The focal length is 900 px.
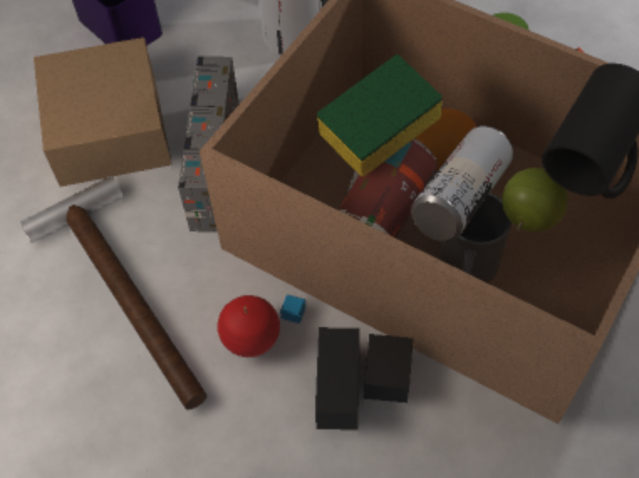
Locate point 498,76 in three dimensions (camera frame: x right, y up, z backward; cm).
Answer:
(19.6, 17.7, -97.9)

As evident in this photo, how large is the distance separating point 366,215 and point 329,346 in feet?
0.437

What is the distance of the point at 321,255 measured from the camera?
86.8cm

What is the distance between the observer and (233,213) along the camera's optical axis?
0.903 meters

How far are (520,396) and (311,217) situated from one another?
0.889 ft

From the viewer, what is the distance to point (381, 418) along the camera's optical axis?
0.873 metres

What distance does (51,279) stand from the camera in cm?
97.0

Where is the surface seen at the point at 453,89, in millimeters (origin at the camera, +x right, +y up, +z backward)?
(155, 172, -1036)

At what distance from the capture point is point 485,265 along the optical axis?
2.998 ft

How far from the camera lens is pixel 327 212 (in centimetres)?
80.2

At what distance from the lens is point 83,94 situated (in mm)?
1022

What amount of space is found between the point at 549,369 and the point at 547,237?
225 millimetres

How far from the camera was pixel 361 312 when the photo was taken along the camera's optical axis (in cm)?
91.5

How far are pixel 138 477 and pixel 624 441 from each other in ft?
1.536

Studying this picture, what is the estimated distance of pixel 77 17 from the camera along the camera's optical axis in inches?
46.27

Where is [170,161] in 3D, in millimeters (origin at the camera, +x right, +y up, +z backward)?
(-171, 88, -1043)
